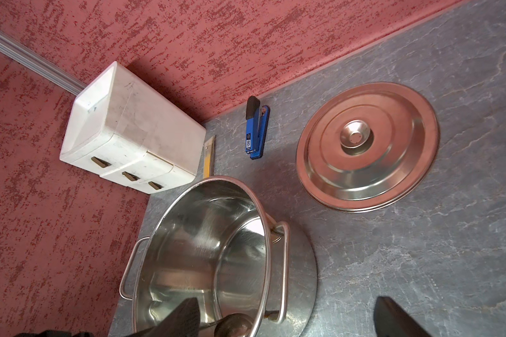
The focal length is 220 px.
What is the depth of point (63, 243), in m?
0.61
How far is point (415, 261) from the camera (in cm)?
31.3
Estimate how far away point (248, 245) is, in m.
0.47
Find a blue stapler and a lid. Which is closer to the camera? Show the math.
Blue stapler: pixel (258, 114), depth ≈ 56.6 cm
Lid: pixel (369, 139), depth ≈ 39.0 cm
Depths: 39.0 < 56.6
Closer: lid
